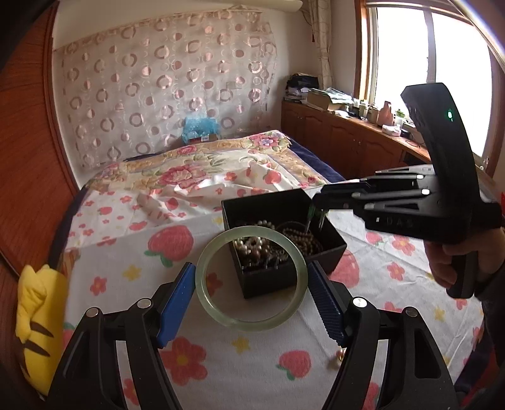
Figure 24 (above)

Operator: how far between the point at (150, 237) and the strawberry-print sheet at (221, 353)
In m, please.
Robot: Close to 0.217 m.
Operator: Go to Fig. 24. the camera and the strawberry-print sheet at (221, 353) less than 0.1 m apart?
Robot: No.
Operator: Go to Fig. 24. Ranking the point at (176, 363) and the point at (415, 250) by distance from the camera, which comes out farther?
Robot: The point at (415, 250) lies farther out.
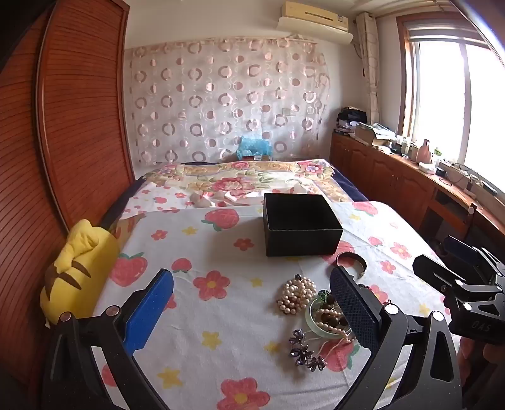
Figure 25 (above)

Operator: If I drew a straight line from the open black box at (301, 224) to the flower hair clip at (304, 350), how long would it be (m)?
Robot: They're about 0.256 m apart.
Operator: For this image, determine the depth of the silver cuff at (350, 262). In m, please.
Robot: About 0.308 m.
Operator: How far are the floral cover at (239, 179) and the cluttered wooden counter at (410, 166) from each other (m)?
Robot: About 1.300 m.
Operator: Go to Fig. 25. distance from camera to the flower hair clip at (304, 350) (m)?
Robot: Somewhere near 0.178 m.
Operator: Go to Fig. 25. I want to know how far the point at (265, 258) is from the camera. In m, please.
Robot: Looks like 0.321 m.
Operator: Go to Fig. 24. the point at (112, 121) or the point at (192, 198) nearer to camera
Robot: Pretty sure it's the point at (192, 198).
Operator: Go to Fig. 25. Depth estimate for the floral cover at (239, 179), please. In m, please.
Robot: It's about 1.289 m away.
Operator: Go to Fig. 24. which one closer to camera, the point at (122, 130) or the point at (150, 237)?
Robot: Pretty sure it's the point at (150, 237).
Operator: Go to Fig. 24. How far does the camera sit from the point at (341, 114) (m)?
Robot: The point at (341, 114) sits about 1.397 m away.
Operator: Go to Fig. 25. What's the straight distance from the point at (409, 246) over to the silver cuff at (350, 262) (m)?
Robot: Estimated: 0.181 m.
